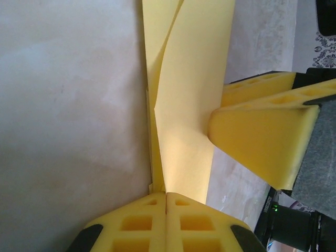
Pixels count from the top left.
<question>camera image wise should i go up or down to be aiming at the yellow paper at (184,105)
(A) up (B) down</question>
<answer>A</answer>
<question>Which side of the fingers is the yellow paper at (184,105) on, and how far over in centimetres?</question>
<answer>right by 0.8 centimetres</answer>
<question>How far ahead of your fingertips is the yellow paper at (184,105), counting only the way the gripper faces in centimetres?</question>
<answer>2.0 centimetres</answer>
